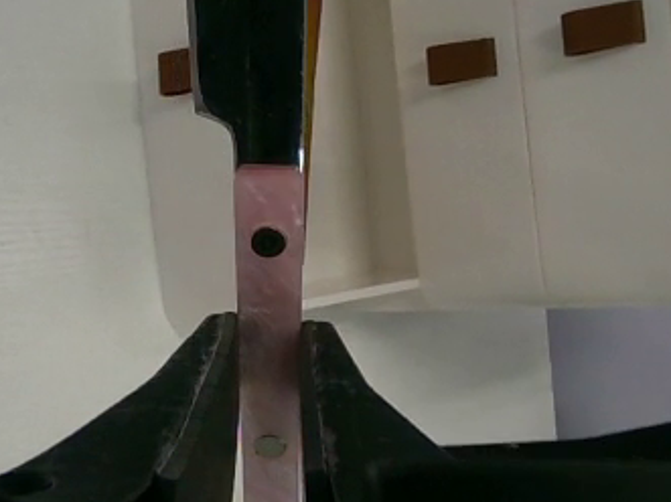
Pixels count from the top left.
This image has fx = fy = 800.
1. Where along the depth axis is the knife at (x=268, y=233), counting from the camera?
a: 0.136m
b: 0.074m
a
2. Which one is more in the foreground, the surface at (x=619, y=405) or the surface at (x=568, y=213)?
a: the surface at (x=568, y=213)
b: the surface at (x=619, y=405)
a
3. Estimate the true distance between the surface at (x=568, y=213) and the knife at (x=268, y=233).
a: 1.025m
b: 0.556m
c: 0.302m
c
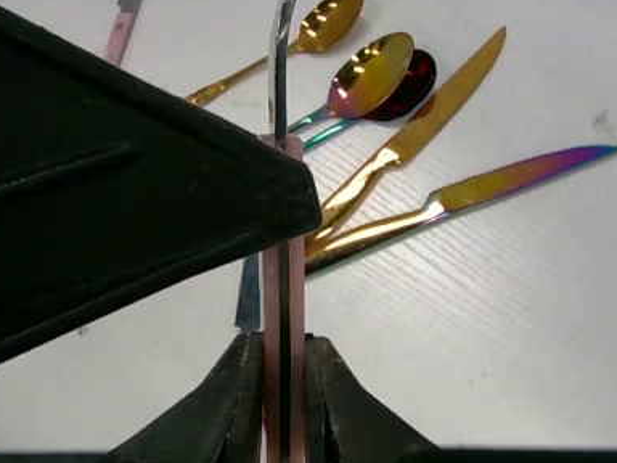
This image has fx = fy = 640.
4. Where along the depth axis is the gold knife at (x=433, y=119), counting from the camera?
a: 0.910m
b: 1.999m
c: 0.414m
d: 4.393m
c
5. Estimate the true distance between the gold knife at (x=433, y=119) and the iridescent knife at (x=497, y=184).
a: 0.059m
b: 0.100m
a
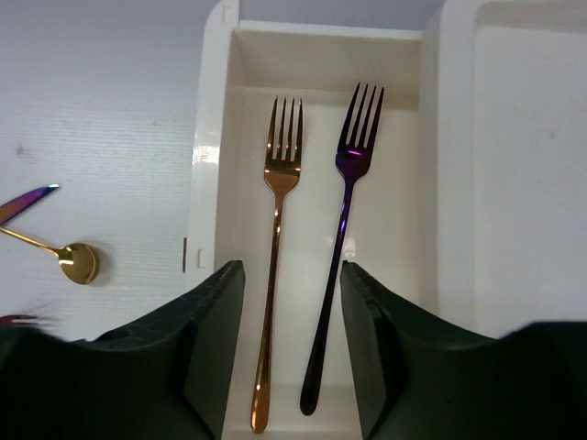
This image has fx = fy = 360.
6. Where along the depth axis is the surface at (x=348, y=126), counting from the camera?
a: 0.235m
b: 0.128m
a
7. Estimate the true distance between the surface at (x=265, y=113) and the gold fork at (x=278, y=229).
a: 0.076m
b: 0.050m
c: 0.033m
a
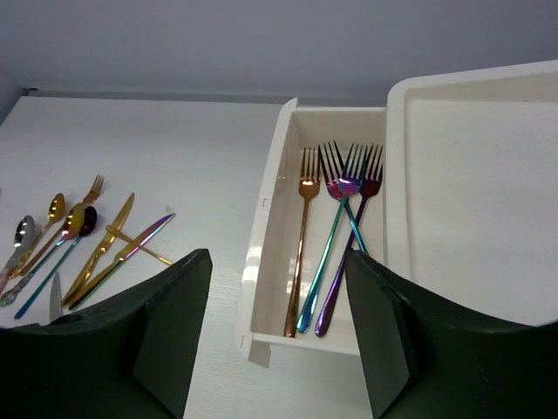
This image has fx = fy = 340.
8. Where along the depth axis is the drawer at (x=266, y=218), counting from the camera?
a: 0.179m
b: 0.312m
b
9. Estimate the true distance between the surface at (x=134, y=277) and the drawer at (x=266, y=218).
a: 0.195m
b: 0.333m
b
